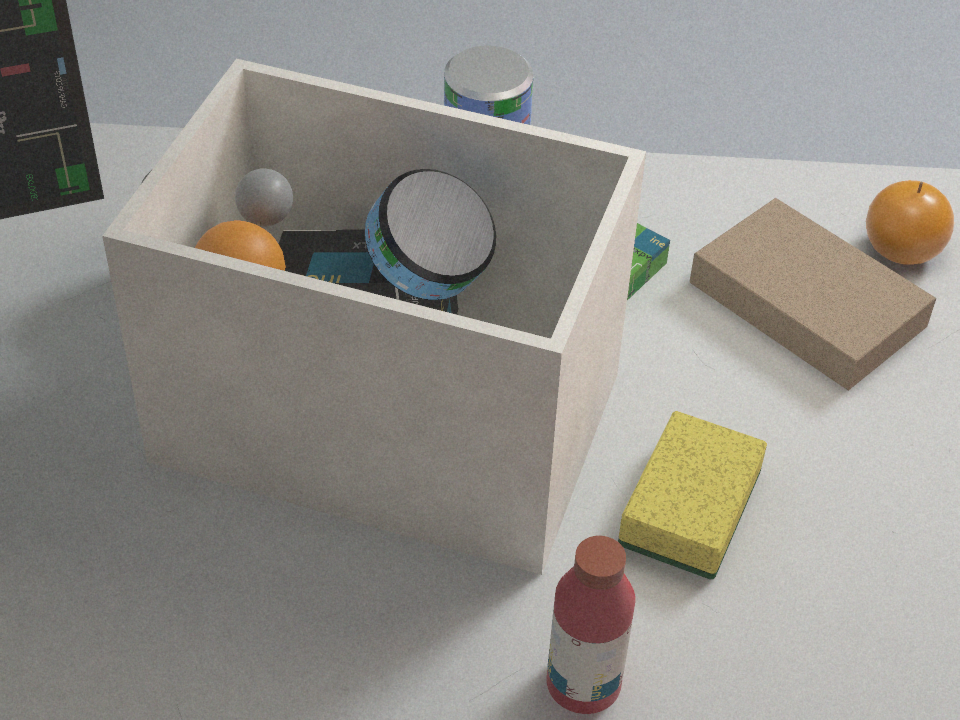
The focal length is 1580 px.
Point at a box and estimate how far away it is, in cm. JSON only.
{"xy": [812, 292], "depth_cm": 123.7}
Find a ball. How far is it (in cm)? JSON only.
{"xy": [264, 197], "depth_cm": 106.9}
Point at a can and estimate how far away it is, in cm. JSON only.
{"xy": [430, 234], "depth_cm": 103.9}
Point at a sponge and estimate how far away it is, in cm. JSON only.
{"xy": [692, 494], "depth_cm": 109.4}
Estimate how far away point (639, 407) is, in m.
1.194
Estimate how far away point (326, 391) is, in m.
1.021
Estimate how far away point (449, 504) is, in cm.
106.2
